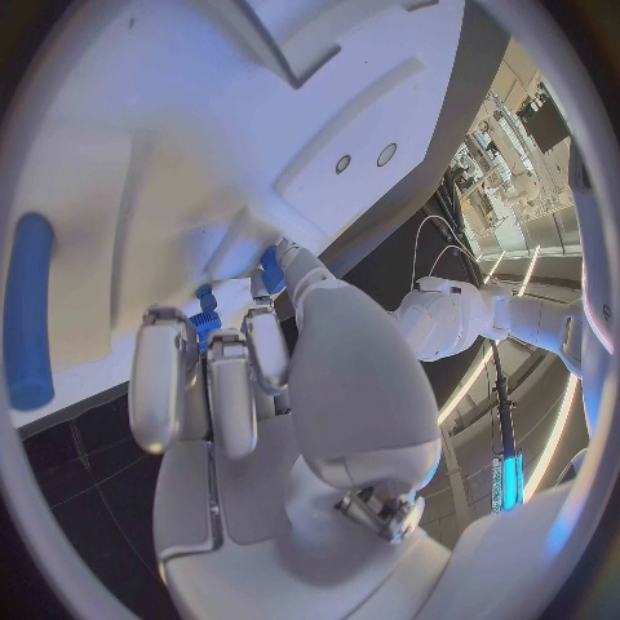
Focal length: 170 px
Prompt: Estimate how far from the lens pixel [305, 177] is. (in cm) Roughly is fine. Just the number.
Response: 9

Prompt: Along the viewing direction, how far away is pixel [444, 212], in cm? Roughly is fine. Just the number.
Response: 52

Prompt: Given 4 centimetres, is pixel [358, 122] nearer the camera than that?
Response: No

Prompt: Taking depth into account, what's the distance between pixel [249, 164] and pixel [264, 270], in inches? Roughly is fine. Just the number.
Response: 3

